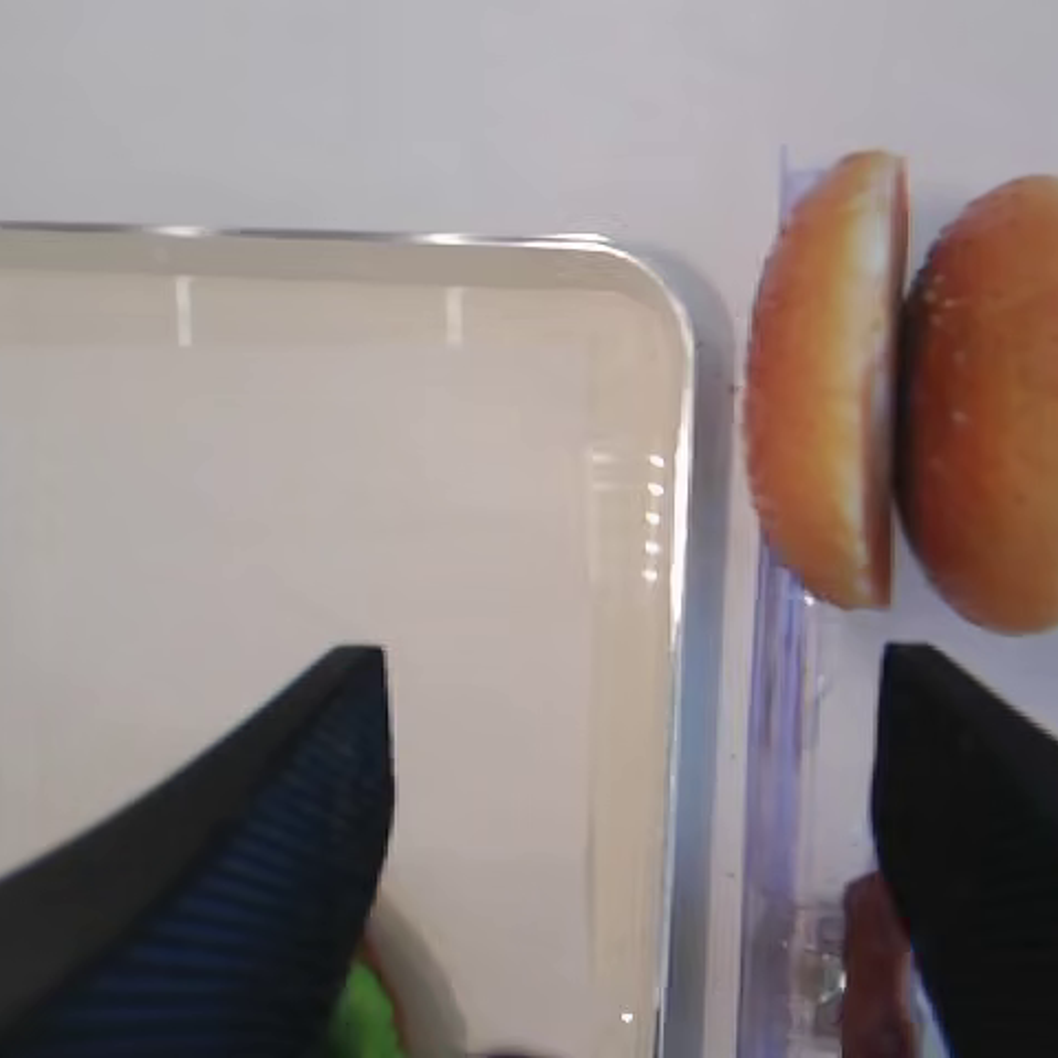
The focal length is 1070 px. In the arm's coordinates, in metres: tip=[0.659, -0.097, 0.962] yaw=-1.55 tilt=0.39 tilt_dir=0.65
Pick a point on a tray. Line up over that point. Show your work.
Tray: at (272, 446)
Going straight down, the gripper lands at: (778, 549)
Offset right in the image ≈ -0.149 m
Offset up in the image ≈ 0.026 m
Image right, in the arm's axes = (cos(yaw), sin(yaw)) = (cos(-1.55), sin(-1.55)) = (0.021, -1.000)
Image up, in the arm's axes = (-sin(yaw), cos(yaw)) = (1.000, 0.021)
Move = offset right × image right + offset up × image up = -0.149 × (0.021, -1.000) + 0.026 × (1.000, 0.021) = (0.023, 0.150) m
Goal = tip + move = (0.659, -0.097) + (0.023, 0.150) = (0.682, 0.053) m
Length of the move = √(0.023² + 0.150²) = 0.152 m
Already lined up (within 0.02 m)? 0.152 ≥ 0.02, so no
